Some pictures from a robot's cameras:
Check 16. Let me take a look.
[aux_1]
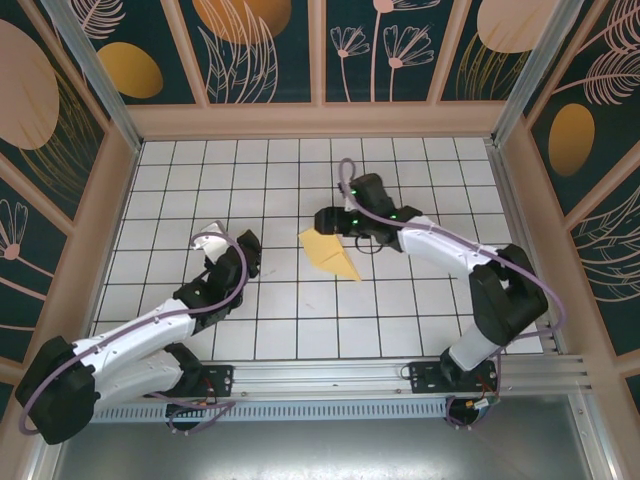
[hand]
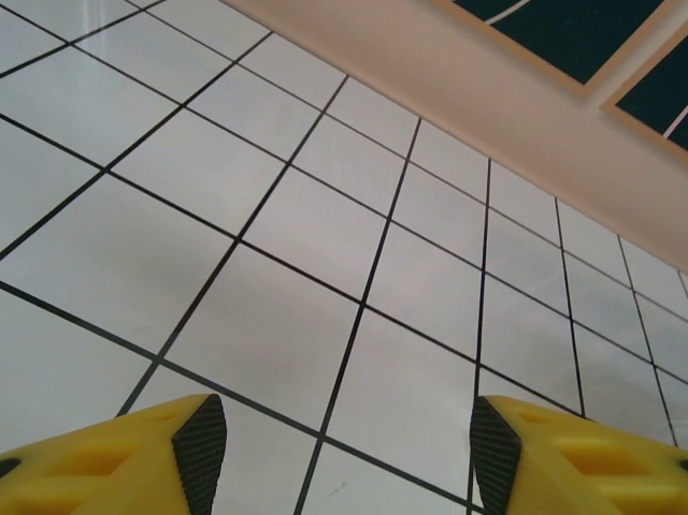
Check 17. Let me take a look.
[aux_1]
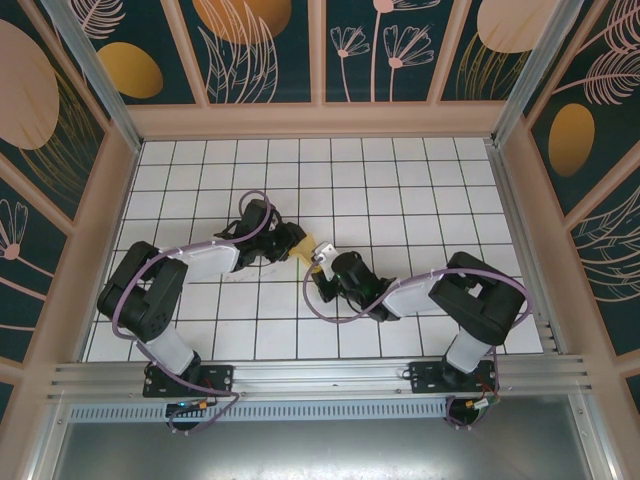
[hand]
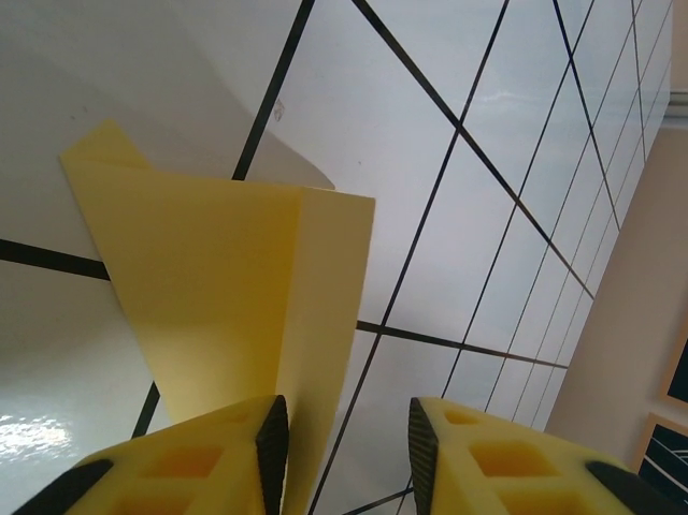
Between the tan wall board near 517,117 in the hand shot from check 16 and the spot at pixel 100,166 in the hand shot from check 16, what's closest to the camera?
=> I'd say the spot at pixel 100,166 in the hand shot from check 16.
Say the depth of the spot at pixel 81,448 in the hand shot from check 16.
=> Approximately 69 mm.
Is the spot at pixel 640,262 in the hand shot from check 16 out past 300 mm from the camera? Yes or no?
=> yes
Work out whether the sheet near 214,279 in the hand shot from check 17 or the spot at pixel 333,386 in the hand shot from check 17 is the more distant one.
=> It would be the sheet near 214,279 in the hand shot from check 17.
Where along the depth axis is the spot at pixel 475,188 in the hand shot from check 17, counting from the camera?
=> The spot at pixel 475,188 in the hand shot from check 17 sits about 224 mm away.
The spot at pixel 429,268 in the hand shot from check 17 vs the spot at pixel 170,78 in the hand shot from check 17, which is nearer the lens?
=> The spot at pixel 170,78 in the hand shot from check 17, I think.
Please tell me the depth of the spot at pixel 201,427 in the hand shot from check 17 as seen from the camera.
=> Maybe 75 mm.
